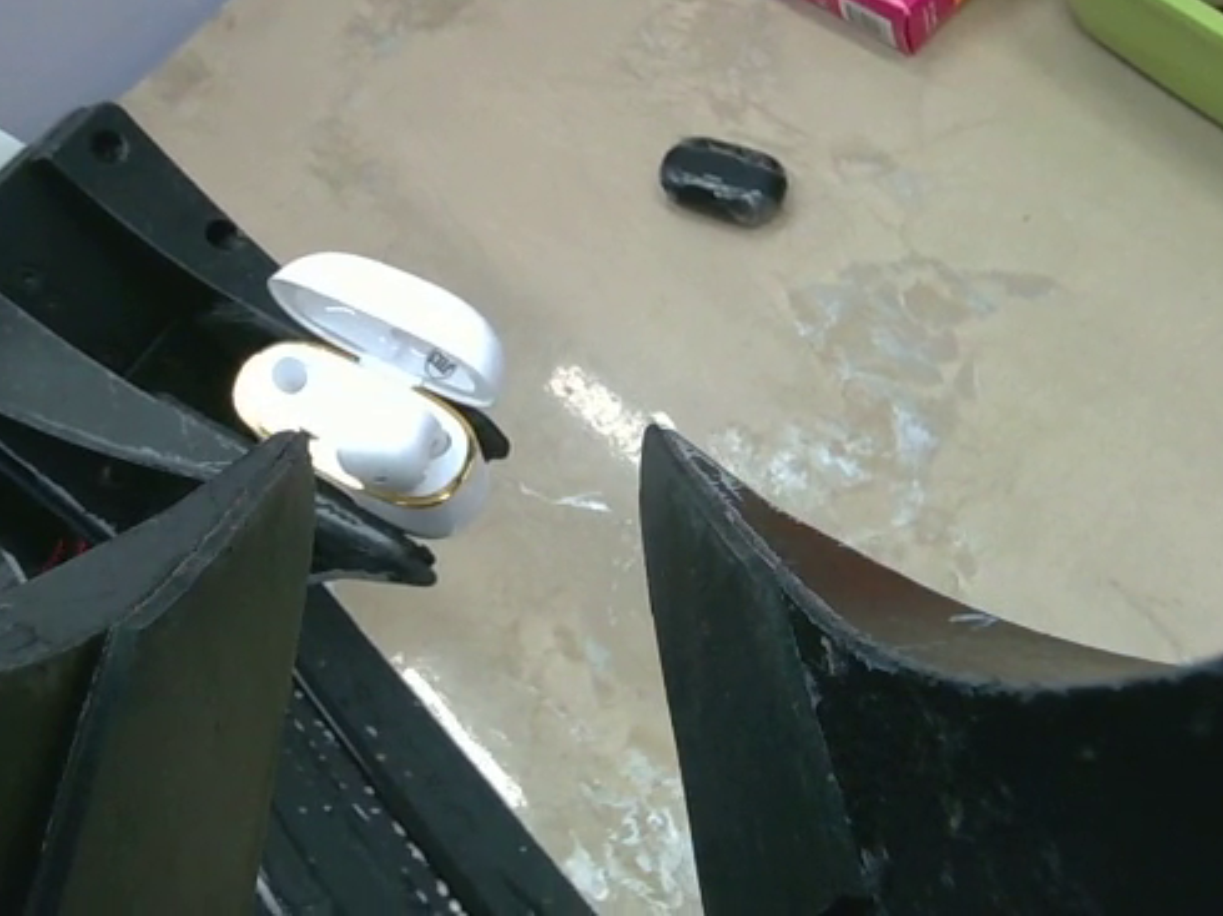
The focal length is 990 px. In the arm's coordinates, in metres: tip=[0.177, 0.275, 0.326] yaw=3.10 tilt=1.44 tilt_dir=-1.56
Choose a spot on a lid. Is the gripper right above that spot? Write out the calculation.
Lid: at (365, 305)
Spot straight below the gripper: (724, 752)
Error right in the image ≈ -0.026 m
Error up in the image ≈ 0.039 m
Image right, in the arm's axes = (cos(yaw), sin(yaw)) = (cos(3.10), sin(3.10)) = (-0.999, 0.042)
Image up, in the arm's axes = (-sin(yaw), cos(yaw)) = (-0.042, -0.999)
Move = error right * image right + error up * image up = -0.026 * (-0.999, 0.042) + 0.039 * (-0.042, -0.999) = (0.024, -0.040) m
Target = tip + move = (0.177, 0.275) + (0.024, -0.040) = (0.201, 0.235) m
Length of the move = sqrt(0.024^2 + (-0.040)^2) = 0.047 m
Lined up (within 0.02 m)? 0.047 >= 0.02, so no
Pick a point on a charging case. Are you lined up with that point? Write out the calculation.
Charging case: at (408, 353)
Spot straight below the gripper: (724, 752)
Error right in the image ≈ -0.022 m
Error up in the image ≈ 0.035 m
Image right, in the arm's axes = (cos(yaw), sin(yaw)) = (cos(3.10), sin(3.10)) = (-0.999, 0.042)
Image up, in the arm's axes = (-sin(yaw), cos(yaw)) = (-0.042, -0.999)
Move = error right * image right + error up * image up = -0.022 * (-0.999, 0.042) + 0.035 * (-0.042, -0.999) = (0.021, -0.036) m
Target = tip + move = (0.177, 0.275) + (0.021, -0.036) = (0.198, 0.239) m
Length of the move = sqrt(0.021^2 + (-0.036)^2) = 0.042 m
Lined up (within 0.02 m)? 0.042 >= 0.02, so no
